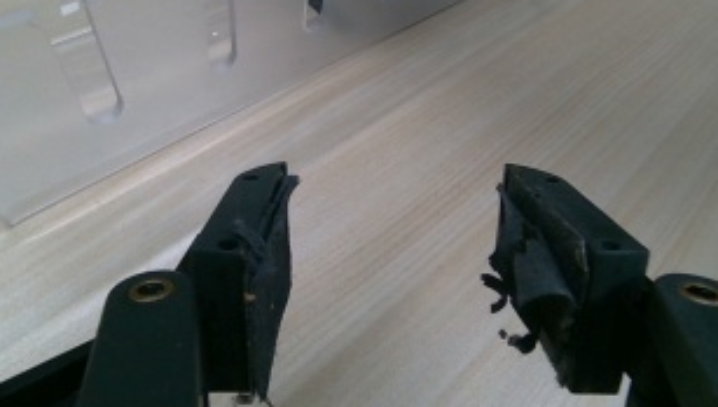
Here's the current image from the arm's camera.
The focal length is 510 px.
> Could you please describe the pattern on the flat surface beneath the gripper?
It has a pale wood-grain pattern of fine, streaky lines.
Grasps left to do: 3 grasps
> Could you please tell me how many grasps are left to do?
3 grasps
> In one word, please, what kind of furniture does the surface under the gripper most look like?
Table
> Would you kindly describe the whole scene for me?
Two dark gripper fingers with worn, peeling padding are held apart over a light surface with streaky lines. At the upper left is part of a smooth, pale panel with elongated rounded slots. Nothing is being held between the fingers.
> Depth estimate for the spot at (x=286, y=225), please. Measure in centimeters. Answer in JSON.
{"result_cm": 9.8}
